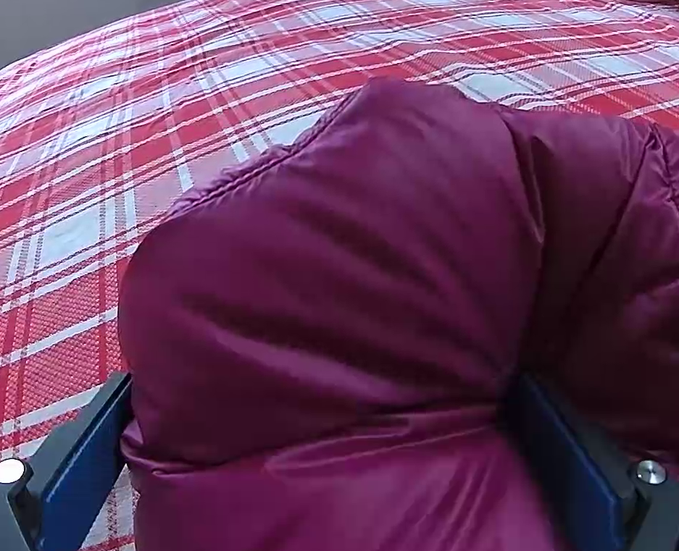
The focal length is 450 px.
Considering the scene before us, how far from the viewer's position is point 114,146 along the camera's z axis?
30.6cm

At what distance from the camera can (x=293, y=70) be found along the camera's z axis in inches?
14.46

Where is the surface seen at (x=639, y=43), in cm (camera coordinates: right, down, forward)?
(37.0, -27.4, 39.7)

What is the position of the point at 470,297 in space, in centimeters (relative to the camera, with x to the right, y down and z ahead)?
(2.9, 0.5, 9.4)

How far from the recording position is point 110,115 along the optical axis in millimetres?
361

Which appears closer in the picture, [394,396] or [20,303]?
[394,396]

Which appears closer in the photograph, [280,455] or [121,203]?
[280,455]

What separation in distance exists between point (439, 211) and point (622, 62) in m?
0.429

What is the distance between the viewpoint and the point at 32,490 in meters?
0.061

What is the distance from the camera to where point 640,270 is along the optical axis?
0.094 m

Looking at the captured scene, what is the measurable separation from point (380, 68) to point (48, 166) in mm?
296

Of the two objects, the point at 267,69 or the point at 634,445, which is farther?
the point at 267,69

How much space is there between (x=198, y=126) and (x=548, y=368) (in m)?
0.290

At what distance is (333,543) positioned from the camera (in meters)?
0.072

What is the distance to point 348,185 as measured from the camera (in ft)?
0.298

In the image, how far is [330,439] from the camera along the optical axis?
0.087 metres

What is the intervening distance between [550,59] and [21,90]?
758 millimetres
